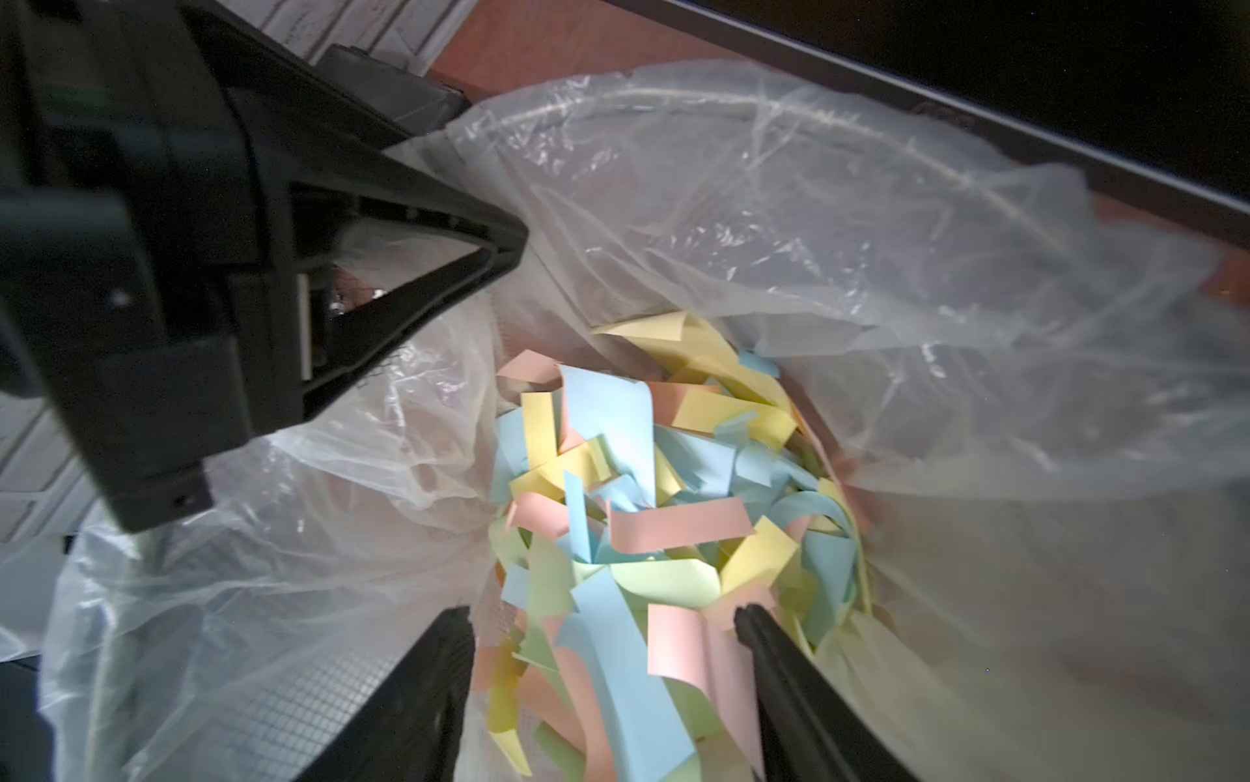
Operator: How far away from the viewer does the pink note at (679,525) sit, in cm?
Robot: roughly 19.2 cm
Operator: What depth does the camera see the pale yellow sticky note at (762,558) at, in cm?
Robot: roughly 18.6 cm
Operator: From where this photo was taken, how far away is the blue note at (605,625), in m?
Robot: roughly 0.176 m
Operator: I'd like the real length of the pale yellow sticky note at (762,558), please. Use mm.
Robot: roughly 31 mm
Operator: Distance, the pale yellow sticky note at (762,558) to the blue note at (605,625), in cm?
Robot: roughly 7.0 cm
